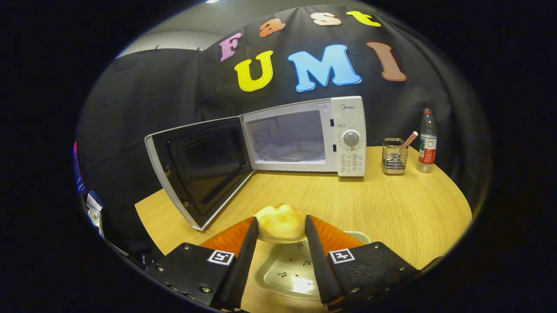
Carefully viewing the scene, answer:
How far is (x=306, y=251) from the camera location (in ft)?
0.562

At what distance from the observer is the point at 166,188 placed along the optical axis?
7.49 inches

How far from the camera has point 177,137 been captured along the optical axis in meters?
0.206

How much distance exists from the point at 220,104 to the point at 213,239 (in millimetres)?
1041

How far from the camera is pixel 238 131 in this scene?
0.431 meters

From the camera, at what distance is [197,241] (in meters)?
0.218

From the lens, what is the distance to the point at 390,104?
47.2cm

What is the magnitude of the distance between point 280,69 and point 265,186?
0.695 metres

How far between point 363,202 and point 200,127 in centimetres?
40.4

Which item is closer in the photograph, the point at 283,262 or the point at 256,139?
the point at 283,262

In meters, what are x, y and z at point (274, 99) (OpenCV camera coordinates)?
(-0.044, -0.399, 0.719)

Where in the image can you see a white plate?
(287, 271)

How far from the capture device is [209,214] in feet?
0.882

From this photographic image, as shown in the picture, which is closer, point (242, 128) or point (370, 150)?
point (242, 128)

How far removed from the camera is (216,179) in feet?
1.055

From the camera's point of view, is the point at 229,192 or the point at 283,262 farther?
the point at 229,192

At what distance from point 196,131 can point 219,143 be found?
0.300ft

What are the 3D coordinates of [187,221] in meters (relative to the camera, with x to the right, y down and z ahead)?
(-0.198, 0.141, 0.224)

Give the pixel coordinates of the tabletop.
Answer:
(391,204)
